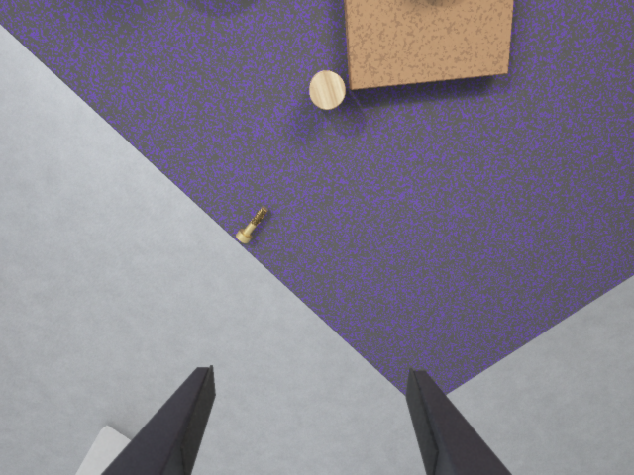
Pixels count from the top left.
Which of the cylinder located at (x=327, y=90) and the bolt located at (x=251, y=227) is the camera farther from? The bolt.
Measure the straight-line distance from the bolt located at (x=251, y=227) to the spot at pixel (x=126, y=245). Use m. 1.136 metres.
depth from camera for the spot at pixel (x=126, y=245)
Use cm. 139.2 centimetres.
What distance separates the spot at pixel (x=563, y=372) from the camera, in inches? 64.3 inches.
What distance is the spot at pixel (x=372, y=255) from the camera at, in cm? 44.4 centimetres.
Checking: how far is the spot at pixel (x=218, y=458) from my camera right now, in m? 1.800 metres.
